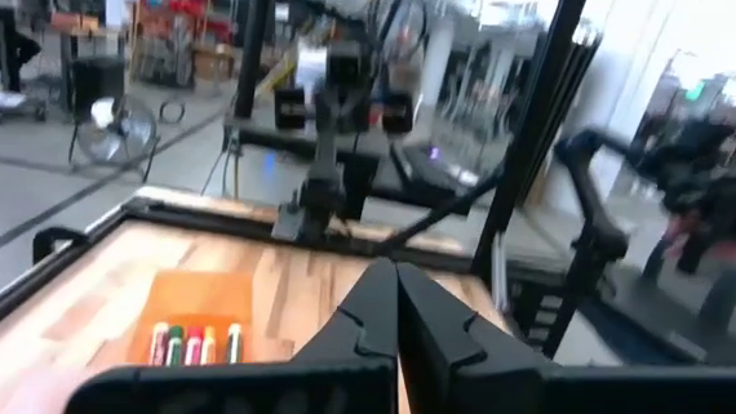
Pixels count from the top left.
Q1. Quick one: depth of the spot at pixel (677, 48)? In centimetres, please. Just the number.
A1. 340.8

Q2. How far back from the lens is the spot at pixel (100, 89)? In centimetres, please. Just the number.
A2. 305.4

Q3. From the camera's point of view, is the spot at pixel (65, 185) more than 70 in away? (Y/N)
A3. Y.

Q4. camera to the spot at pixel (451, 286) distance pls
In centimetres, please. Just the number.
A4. 67.1

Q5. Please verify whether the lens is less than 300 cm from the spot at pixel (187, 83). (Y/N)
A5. N.

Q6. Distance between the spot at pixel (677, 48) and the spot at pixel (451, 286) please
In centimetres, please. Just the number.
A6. 389.7

